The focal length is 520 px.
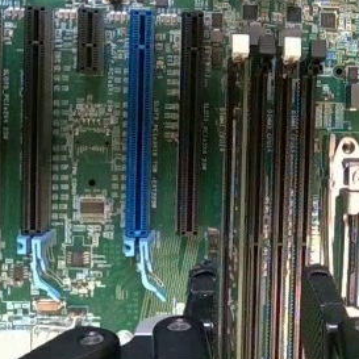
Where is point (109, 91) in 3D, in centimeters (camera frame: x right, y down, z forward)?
(-2.8, -3.7, 21.4)

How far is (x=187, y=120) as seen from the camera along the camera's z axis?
0.691 feet

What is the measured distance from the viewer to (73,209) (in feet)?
0.720

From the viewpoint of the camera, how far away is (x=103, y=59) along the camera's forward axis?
0.689 ft

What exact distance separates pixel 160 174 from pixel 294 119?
61mm

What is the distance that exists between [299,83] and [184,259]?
8.8 cm

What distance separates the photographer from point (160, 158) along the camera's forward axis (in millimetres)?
217

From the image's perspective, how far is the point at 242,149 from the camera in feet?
0.701

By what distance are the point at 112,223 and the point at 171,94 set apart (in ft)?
0.195

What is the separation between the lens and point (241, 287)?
22.1 cm

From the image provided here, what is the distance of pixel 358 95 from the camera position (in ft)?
0.687

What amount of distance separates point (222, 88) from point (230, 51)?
0.052ft

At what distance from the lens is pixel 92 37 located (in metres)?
0.202

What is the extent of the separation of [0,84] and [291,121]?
0.120 metres

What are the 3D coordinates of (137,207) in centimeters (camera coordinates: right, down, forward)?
(-1.7, 1.1, 21.2)

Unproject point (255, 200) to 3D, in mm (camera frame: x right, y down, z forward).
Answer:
(32, 9, 217)

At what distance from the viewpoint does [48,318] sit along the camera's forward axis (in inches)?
8.82

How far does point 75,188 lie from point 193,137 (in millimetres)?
53
